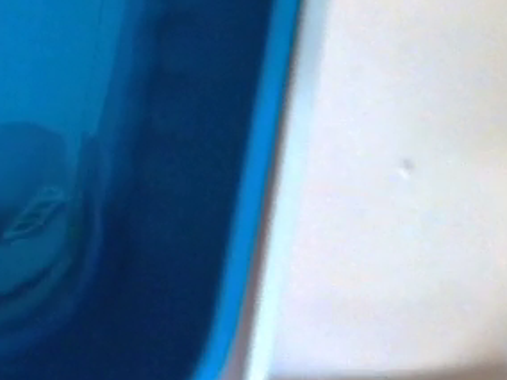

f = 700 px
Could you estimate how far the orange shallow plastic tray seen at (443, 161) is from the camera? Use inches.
around 9.7in
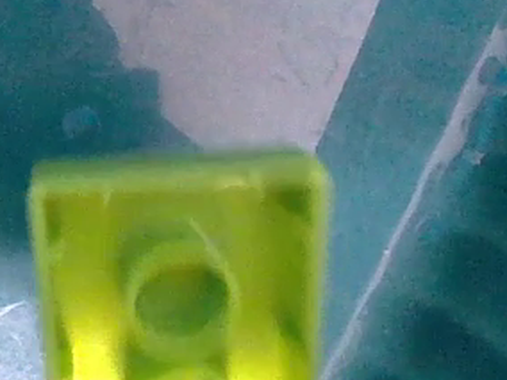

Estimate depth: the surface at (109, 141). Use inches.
around 4.4in
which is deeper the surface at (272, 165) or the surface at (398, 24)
the surface at (398, 24)
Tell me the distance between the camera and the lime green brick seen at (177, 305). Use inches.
around 3.3in
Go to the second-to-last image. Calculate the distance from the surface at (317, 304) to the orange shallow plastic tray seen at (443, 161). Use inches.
around 2.6in
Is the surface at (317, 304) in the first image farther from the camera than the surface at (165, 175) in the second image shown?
yes
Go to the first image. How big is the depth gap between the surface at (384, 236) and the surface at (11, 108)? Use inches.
around 2.5in
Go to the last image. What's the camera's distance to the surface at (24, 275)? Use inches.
around 4.4in
